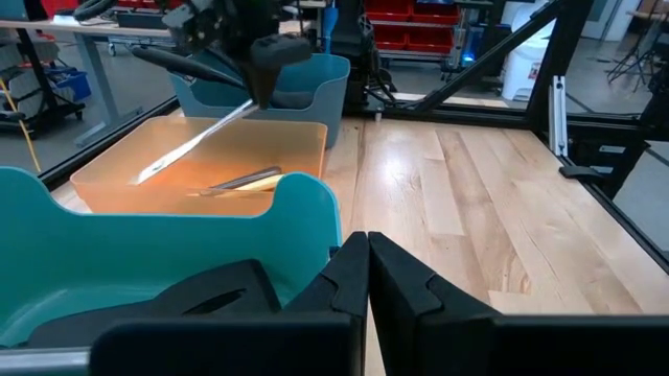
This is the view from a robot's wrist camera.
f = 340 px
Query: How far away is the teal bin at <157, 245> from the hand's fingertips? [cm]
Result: That's about 24.3 cm.
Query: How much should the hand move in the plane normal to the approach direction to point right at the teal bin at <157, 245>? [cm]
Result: It's 16.4 cm left and 8.7 cm down.
